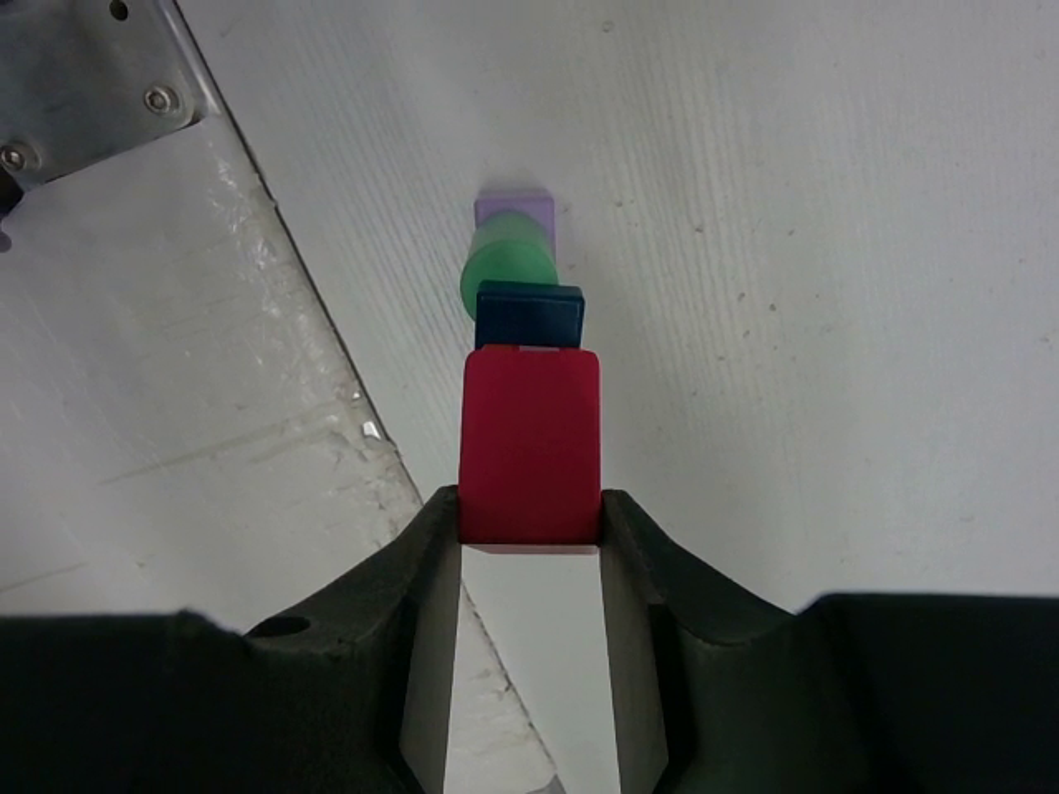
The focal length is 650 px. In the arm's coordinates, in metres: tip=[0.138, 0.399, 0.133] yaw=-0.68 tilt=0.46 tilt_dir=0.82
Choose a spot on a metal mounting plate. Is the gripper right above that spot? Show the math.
Metal mounting plate: pixel (83, 62)
Going straight down, the gripper lands at: (536, 485)
Error right in the picture ≈ -0.155 m
Error up in the picture ≈ 0.096 m
Picture right, in the arm's axes = (cos(yaw), sin(yaw)) = (cos(-0.68), sin(-0.68)) = (0.778, -0.629)
Picture up, in the arm's axes = (-sin(yaw), cos(yaw)) = (0.629, 0.778)
Move = error right × picture right + error up × picture up = -0.155 × (0.778, -0.629) + 0.096 × (0.629, 0.778) = (-0.060, 0.172) m
New position = tip + move = (0.138, 0.399) + (-0.060, 0.172) = (0.078, 0.571) m
Distance to move = √((-0.060)² + 0.172²) = 0.182 m
Lined up (within 0.02 m)? 0.182 ≥ 0.02, so no
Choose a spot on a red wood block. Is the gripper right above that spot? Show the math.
Red wood block: pixel (531, 401)
Going straight down, the gripper lands at: (536, 485)
Error right in the picture ≈ -0.001 m
Error up in the picture ≈ 0.022 m
Picture right, in the arm's axes = (cos(yaw), sin(yaw)) = (cos(-0.68), sin(-0.68)) = (0.778, -0.629)
Picture up, in the arm's axes = (-sin(yaw), cos(yaw)) = (0.629, 0.778)
Move = error right × picture right + error up × picture up = -0.001 × (0.778, -0.629) + 0.022 × (0.629, 0.778) = (0.013, 0.018) m
New position = tip + move = (0.138, 0.399) + (0.013, 0.018) = (0.151, 0.417) m
Distance to move = √(0.013² + 0.018²) = 0.022 m
Lined up (within 0.02 m)? 0.022 ≥ 0.02, so no
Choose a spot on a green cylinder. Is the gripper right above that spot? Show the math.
Green cylinder: pixel (508, 243)
Going straight down, the gripper lands at: (536, 485)
Error right in the picture ≈ -0.006 m
Error up in the picture ≈ 0.044 m
Picture right, in the arm's axes = (cos(yaw), sin(yaw)) = (cos(-0.68), sin(-0.68)) = (0.778, -0.629)
Picture up, in the arm's axes = (-sin(yaw), cos(yaw)) = (0.629, 0.778)
Move = error right × picture right + error up × picture up = -0.006 × (0.778, -0.629) + 0.044 × (0.629, 0.778) = (0.023, 0.038) m
New position = tip + move = (0.138, 0.399) + (0.023, 0.038) = (0.161, 0.437) m
Distance to move = √(0.023² + 0.038²) = 0.044 m
Lined up (within 0.02 m)? 0.044 ≥ 0.02, so no
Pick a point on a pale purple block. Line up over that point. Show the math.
Pale purple block: pixel (531, 202)
Going straight down, the gripper lands at: (536, 485)
Error right in the picture ≈ 0.002 m
Error up in the picture ≈ 0.049 m
Picture right, in the arm's axes = (cos(yaw), sin(yaw)) = (cos(-0.68), sin(-0.68)) = (0.778, -0.629)
Picture up, in the arm's axes = (-sin(yaw), cos(yaw)) = (0.629, 0.778)
Move = error right × picture right + error up × picture up = 0.002 × (0.778, -0.629) + 0.049 × (0.629, 0.778) = (0.032, 0.037) m
New position = tip + move = (0.138, 0.399) + (0.032, 0.037) = (0.170, 0.436) m
Distance to move = √(0.032² + 0.037²) = 0.049 m
Lined up before moving (within 0.02 m)? 0.049 ≥ 0.02, so no
